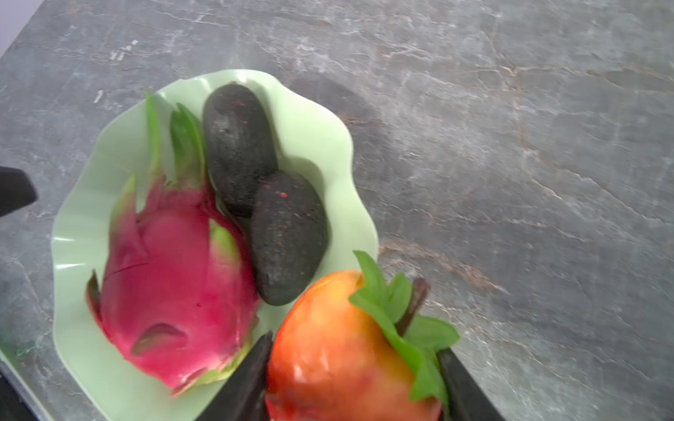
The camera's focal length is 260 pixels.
Which is further off, the red-orange strawberry located at <334, 360> or the magenta dragon fruit located at <173, 266>?
=> magenta dragon fruit
Need the closer of the spot at pixel <69, 47> and the spot at pixel <638, 258> to the camera.
=> spot at pixel <638, 258>
how far away is the magenta dragon fruit located at <173, 266> from the red-orange strawberry located at <334, 360>
(Unit: inches) No need to be exact.
=> 5
What's the z-distance of the spot at pixel <475, 288> from the camera? (Unit: inches) No need to be exact.
=> 8
